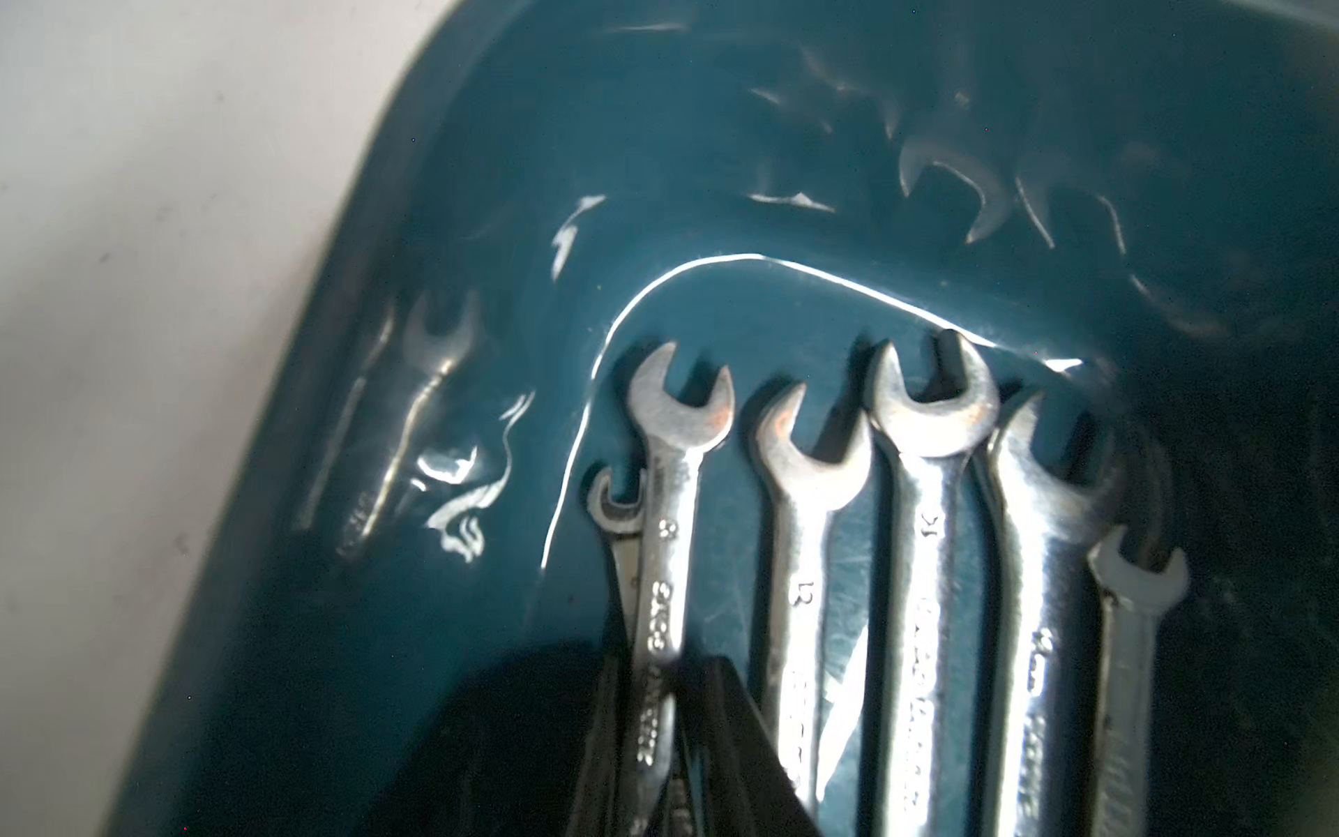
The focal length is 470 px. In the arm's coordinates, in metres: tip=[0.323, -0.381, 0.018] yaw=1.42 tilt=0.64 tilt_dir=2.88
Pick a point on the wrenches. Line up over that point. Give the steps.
Wrenches: at (934, 508)
Spot straight below the gripper: (662, 670)
Gap right in the picture ≈ 0.059 m
Gap up in the picture ≈ 0.031 m
Picture right, in the arm's axes = (cos(yaw), sin(yaw)) = (cos(1.42), sin(1.42)) = (0.150, 0.989)
Picture up, in the arm's axes = (-sin(yaw), cos(yaw)) = (-0.989, 0.150)
Move = gap right · picture right + gap up · picture up = 0.059 · (0.150, 0.989) + 0.031 · (-0.989, 0.150) = (-0.022, 0.063) m
Target = tip + move = (0.323, -0.381) + (-0.022, 0.063) = (0.301, -0.318) m
Distance to move = √((-0.022)² + 0.063²) = 0.067 m
Lined up before the move (within 0.02 m)? 0.067 ≥ 0.02, so no
